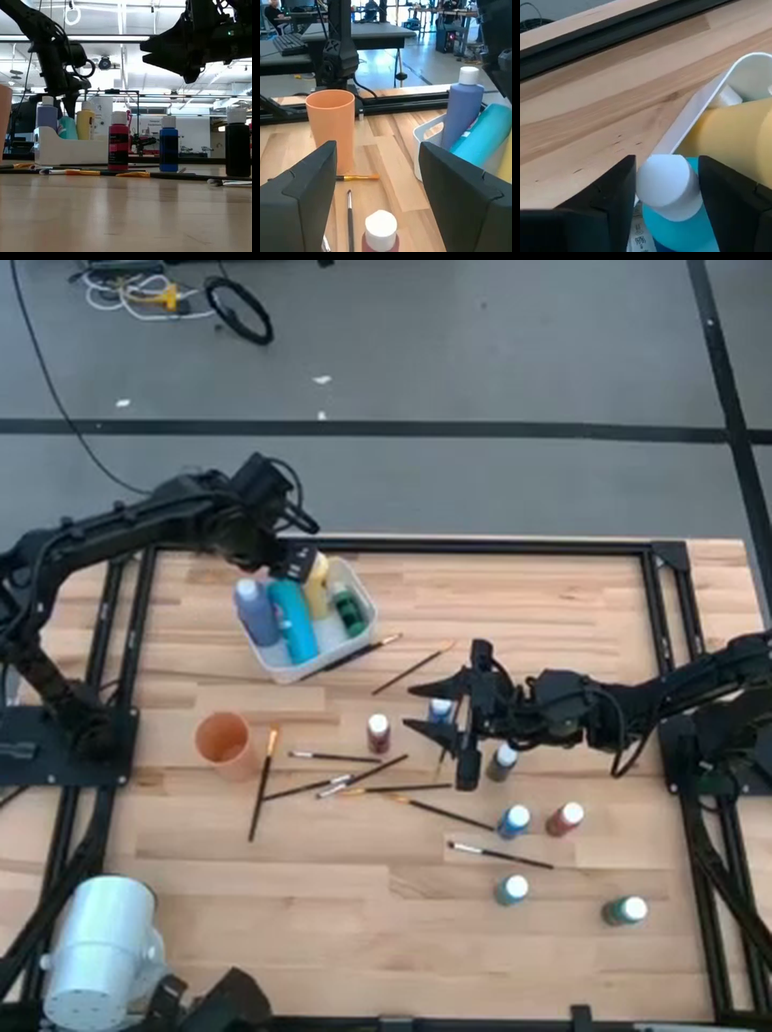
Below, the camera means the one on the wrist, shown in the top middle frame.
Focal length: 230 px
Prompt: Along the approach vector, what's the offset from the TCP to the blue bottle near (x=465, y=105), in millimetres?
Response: 232 mm

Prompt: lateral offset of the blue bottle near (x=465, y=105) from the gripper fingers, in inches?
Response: Right by 5.7 in

